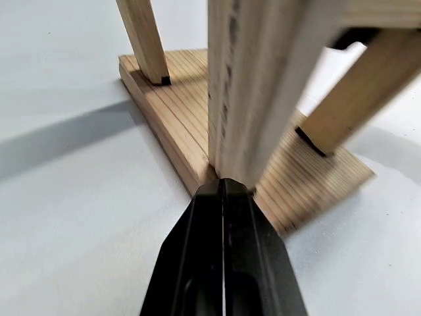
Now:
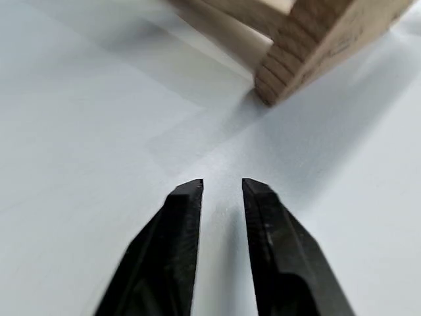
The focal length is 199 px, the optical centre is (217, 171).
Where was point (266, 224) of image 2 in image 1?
on the gripper
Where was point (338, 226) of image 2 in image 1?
out of view
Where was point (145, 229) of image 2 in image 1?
on the gripper
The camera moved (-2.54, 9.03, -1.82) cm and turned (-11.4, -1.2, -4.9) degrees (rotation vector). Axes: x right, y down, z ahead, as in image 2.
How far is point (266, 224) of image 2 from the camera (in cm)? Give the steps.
In image 1: it moves with the camera, so can't triangulate
Depth by eye: about 6.3 cm
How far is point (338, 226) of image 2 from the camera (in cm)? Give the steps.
In image 1: out of view, so can't triangulate
Depth by eye: about 11.5 cm
